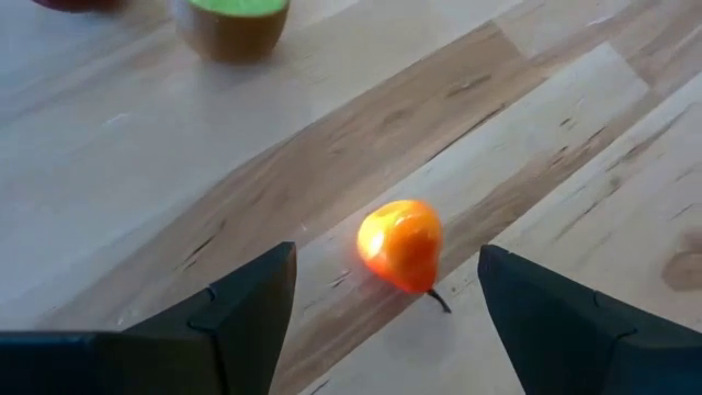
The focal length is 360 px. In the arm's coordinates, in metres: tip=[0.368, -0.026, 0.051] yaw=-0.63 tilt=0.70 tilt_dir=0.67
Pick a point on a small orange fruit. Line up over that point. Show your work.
Small orange fruit: pixel (400, 239)
Spot straight below the gripper: (358, 276)
Gap right in the picture ≈ 0.010 m
Gap up in the picture ≈ 0.011 m
Picture right, in the arm's axes = (cos(yaw), sin(yaw)) = (cos(-0.63), sin(-0.63)) = (0.808, -0.589)
Picture up, in the arm's axes = (-sin(yaw), cos(yaw)) = (0.589, 0.808)
Move = gap right · picture right + gap up · picture up = 0.010 · (0.808, -0.589) + 0.011 · (0.589, 0.808) = (0.015, 0.003) m
Target = tip + move = (0.368, -0.026) + (0.015, 0.003) = (0.383, -0.023) m
Length of the move = √(0.015² + 0.003²) = 0.015 m
Lined up already (within 0.02 m)? 0.015 < 0.02, so yes
